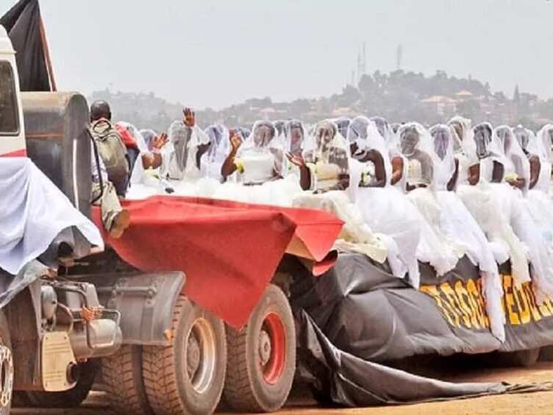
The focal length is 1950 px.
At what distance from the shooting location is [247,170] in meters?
21.7

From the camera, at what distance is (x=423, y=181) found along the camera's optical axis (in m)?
21.2

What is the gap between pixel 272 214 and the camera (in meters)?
15.8

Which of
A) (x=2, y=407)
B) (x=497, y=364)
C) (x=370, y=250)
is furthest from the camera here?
(x=497, y=364)

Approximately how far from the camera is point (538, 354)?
22.4m

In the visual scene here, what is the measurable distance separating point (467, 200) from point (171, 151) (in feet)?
12.3

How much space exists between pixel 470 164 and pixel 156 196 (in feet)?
21.2

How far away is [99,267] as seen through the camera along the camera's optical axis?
15.6 metres

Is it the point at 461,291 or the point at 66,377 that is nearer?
the point at 66,377

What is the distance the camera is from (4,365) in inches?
496

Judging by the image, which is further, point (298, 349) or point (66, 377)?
point (298, 349)

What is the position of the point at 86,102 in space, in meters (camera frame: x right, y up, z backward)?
(-1.43, 0.79, -14.66)

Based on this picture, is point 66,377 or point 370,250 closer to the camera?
point 66,377

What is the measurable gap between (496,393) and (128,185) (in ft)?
13.2

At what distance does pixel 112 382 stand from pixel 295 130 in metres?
8.68

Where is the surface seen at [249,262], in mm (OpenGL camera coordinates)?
(-219, -439, -15702)

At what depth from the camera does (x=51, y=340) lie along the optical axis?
13.4m

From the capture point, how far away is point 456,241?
20.5 m

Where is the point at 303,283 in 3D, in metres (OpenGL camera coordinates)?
(0.25, -0.68, -17.55)

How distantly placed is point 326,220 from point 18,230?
4762mm

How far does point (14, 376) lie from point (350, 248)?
18.9 ft

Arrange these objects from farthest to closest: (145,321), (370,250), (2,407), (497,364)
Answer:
(497,364) > (370,250) > (145,321) > (2,407)

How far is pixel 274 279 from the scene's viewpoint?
16893mm
